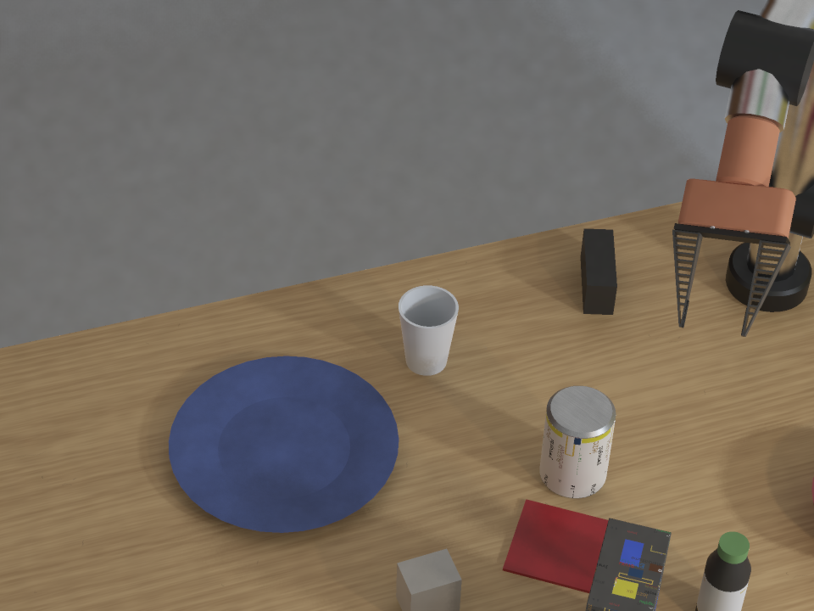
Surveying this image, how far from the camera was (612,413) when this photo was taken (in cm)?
191.6

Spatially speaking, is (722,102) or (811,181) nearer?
(811,181)

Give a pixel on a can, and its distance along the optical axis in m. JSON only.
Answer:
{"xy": [577, 441], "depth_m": 1.901}

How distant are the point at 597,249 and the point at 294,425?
0.436 meters

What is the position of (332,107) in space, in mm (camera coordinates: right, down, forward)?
(-146, -391, 3559)

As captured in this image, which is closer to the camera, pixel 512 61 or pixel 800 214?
pixel 800 214

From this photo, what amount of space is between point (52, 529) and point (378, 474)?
0.355m

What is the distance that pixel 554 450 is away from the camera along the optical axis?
1.928m

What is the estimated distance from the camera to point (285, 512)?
193.9 cm

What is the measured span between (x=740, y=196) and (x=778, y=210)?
0.041m

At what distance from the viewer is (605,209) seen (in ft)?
11.044

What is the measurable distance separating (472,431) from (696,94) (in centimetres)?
174.4

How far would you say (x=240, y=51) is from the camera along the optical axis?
3678mm

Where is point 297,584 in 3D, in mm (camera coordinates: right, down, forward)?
(-115, 291, 1887)

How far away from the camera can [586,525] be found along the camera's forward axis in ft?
6.374

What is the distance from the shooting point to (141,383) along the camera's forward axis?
6.819ft

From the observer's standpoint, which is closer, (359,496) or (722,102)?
(359,496)

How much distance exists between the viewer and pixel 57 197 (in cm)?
335.9

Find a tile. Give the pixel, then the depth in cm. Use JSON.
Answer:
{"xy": [556, 546], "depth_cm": 192.3}
